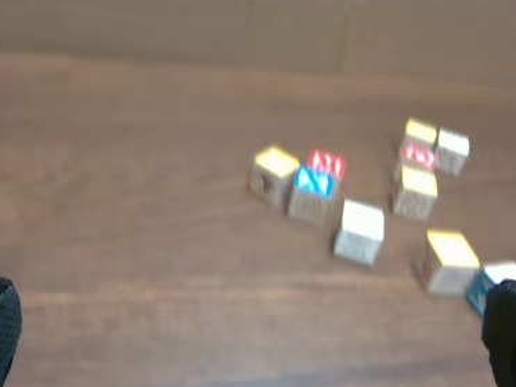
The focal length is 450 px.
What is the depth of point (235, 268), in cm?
32.1
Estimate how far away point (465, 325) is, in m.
0.308
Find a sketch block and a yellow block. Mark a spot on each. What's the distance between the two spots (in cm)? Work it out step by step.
Sketch block: at (360, 235), depth ≈ 33.0 cm
Yellow block: at (448, 242), depth ≈ 33.0 cm
Gap across the image ≈ 6.6 cm
Depth gap = 33.0 − 33.0 = 0.0 cm
Total distance = √(gap across the image² + depth gap²) = √(6.6² + 0.0²) = 6.6 cm
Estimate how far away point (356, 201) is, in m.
0.409
